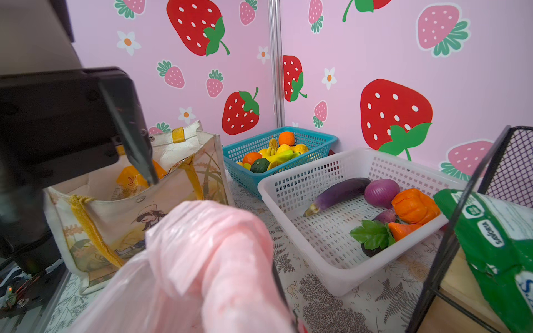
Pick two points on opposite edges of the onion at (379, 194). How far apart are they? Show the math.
True span ≈ 6.6 cm
Edges: (374, 205), (388, 179)
Span in pixels = sqrt((388 - 374)^2 + (205 - 179)^2) = 30 px
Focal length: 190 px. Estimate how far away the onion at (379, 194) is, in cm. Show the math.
Distance = focal length * true span / span in pixels = 190 * 6.6 / 30 = 41.8 cm
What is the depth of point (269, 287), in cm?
7.0
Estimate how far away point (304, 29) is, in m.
0.646
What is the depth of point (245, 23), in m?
0.717
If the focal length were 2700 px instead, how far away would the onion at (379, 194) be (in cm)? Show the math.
Distance = focal length * true span / span in pixels = 2700 * 6.6 / 30 = 594.0 cm
